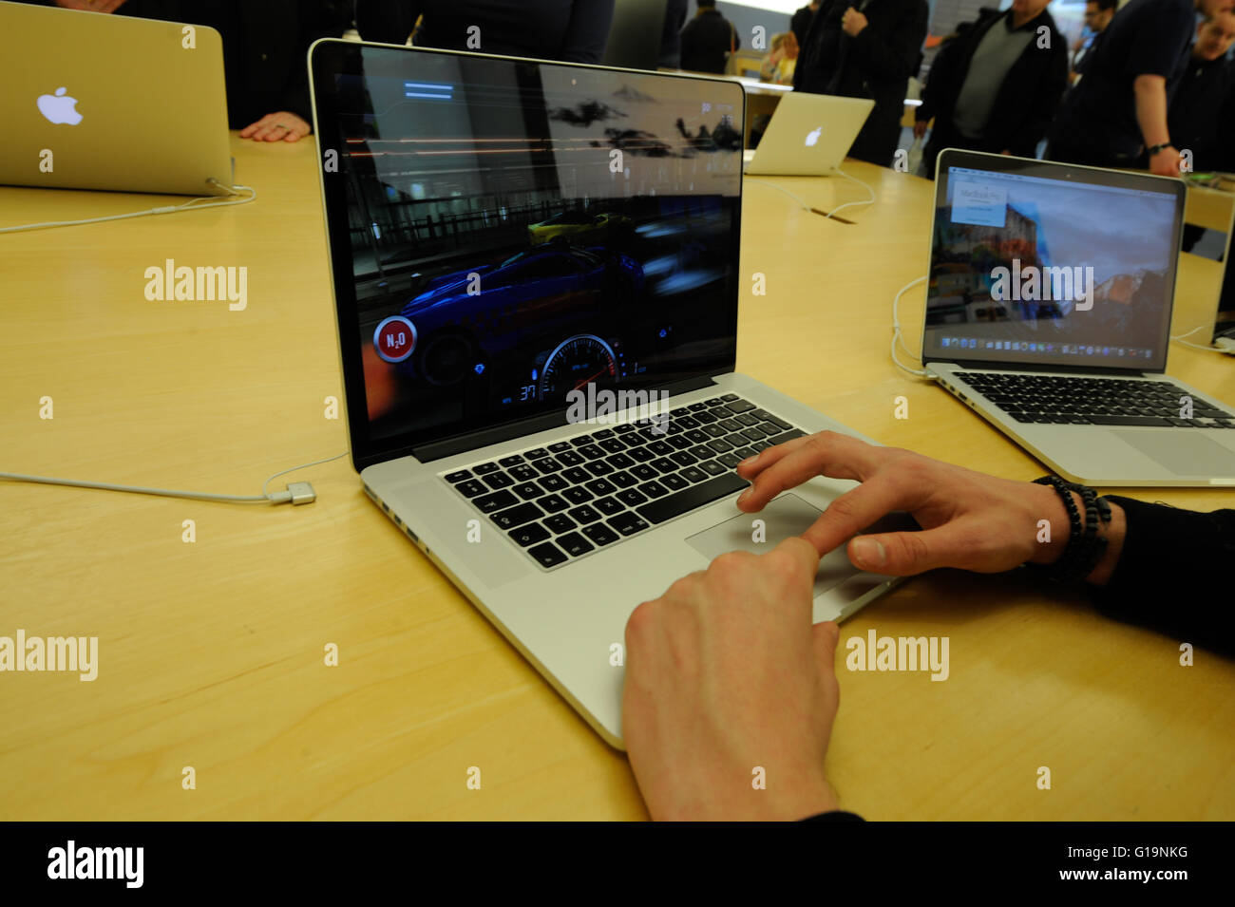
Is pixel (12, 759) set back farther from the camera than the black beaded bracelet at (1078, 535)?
no

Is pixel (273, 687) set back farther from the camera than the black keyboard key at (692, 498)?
no

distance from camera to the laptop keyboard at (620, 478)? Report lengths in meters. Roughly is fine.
Roughly 0.62 meters.

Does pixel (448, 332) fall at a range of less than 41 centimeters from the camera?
no

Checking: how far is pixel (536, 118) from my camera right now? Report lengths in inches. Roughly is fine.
It's about 25 inches away.

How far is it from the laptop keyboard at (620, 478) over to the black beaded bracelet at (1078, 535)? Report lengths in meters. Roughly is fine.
The distance is about 0.31 meters.

